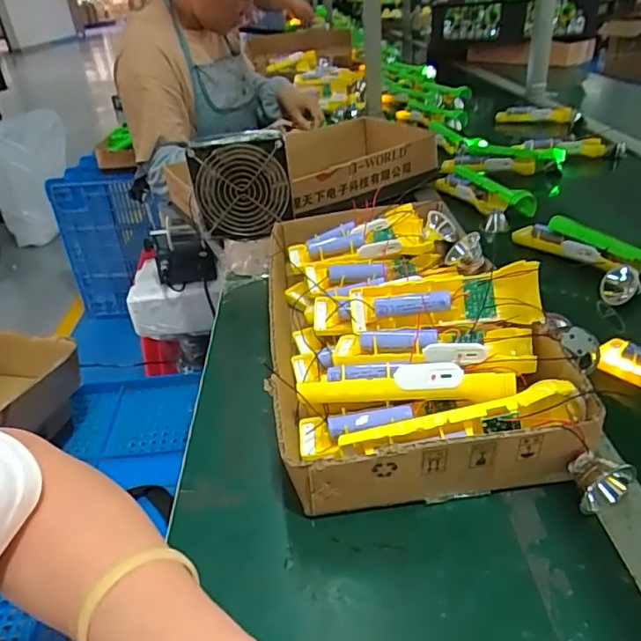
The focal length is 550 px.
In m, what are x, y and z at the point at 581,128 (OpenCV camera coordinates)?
(0.579, -0.427, 1.225)

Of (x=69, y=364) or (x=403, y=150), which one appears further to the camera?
(x=403, y=150)

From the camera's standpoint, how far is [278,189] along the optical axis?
2.288ft

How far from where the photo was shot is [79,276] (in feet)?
6.63

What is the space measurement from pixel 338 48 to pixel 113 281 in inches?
52.29

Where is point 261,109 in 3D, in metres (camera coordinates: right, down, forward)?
(-0.137, -0.493, 1.292)

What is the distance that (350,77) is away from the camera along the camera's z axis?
5.099ft

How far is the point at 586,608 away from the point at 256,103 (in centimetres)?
121.1

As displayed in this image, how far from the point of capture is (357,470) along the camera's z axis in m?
0.36

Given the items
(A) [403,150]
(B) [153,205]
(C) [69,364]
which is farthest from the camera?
(B) [153,205]

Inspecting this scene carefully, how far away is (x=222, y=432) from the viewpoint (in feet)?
1.59

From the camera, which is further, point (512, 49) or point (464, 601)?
point (512, 49)

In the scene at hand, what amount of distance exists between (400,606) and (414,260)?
388 mm

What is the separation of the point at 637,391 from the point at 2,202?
276.4cm

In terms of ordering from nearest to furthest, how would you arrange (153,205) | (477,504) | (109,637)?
(109,637), (477,504), (153,205)

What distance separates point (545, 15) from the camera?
1325mm

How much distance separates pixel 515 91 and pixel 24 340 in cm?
155.9

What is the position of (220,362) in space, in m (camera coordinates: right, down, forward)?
(-0.104, 0.044, 0.576)

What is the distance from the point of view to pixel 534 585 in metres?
0.34

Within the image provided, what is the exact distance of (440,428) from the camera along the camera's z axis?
1.232 ft

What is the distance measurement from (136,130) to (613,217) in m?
0.92

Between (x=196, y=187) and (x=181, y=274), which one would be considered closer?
(x=196, y=187)

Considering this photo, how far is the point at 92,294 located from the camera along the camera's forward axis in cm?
202.1
